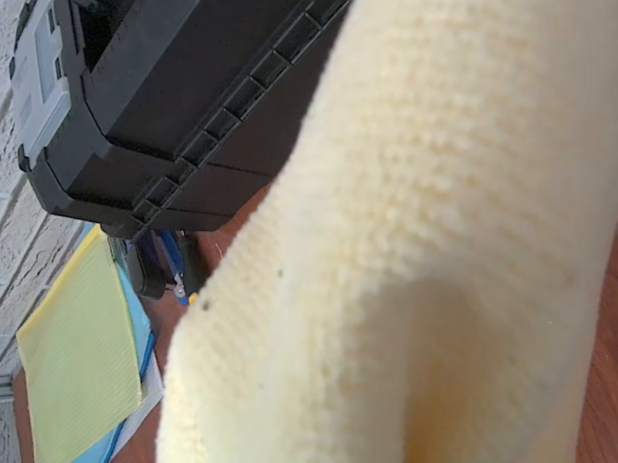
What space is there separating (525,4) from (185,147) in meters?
0.35

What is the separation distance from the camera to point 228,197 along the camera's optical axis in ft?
1.55

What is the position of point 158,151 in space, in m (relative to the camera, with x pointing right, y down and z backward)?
(-0.106, -0.054, -0.391)

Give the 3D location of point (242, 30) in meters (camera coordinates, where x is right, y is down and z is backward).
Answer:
(-0.038, -0.112, -0.320)

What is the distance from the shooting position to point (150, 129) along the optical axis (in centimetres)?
37.0

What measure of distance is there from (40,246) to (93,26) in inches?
18.44

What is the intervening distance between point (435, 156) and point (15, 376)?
1105 millimetres

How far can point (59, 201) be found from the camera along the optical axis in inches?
16.54

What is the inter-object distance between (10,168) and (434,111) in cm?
69.3

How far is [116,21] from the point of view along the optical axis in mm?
383

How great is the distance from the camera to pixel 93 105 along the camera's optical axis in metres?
0.37

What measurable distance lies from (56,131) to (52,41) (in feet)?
0.23

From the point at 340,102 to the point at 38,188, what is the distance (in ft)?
1.38

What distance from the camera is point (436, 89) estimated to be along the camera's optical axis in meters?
0.06

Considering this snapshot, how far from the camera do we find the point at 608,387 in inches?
10.83

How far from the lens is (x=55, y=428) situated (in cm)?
81.1

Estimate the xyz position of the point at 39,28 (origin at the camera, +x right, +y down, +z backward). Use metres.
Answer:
(-0.210, -0.150, -0.439)

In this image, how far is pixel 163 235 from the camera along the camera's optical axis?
587 mm
